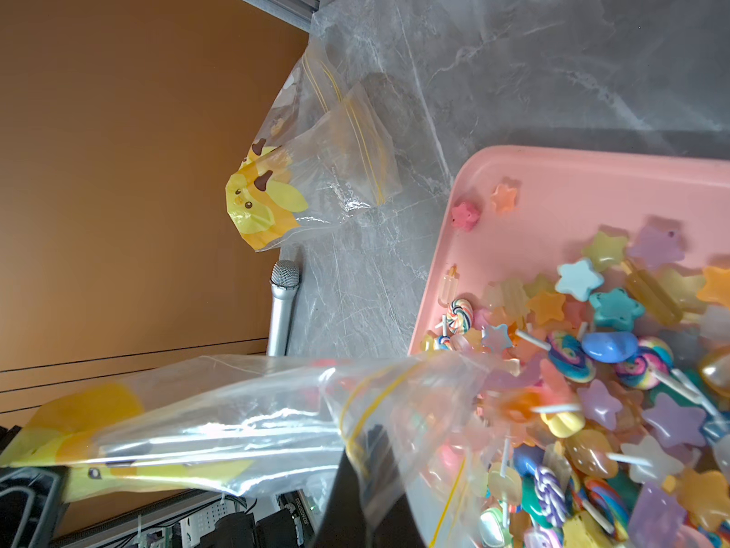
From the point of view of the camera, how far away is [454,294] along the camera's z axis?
26.2cm

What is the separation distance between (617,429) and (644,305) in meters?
0.06

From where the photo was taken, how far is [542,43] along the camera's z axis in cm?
20.8

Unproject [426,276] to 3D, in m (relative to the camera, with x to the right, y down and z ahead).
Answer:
(0.059, 0.002, 0.294)

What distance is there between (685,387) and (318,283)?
40.2cm

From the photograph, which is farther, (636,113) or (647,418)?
(636,113)

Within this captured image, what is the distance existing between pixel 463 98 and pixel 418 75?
0.232 feet

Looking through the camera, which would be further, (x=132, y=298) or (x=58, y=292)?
(x=132, y=298)

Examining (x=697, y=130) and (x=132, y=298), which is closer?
(x=697, y=130)

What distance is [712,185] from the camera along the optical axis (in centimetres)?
14.2

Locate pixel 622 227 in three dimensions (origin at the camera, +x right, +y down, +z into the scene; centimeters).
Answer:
(14.5, -2.5, 17.0)

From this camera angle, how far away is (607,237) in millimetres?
175

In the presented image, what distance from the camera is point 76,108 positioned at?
1.414ft

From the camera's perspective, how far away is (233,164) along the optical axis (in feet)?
1.84

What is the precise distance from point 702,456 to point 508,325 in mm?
106

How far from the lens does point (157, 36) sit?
45.0cm

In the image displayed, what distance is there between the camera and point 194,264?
58.2 centimetres
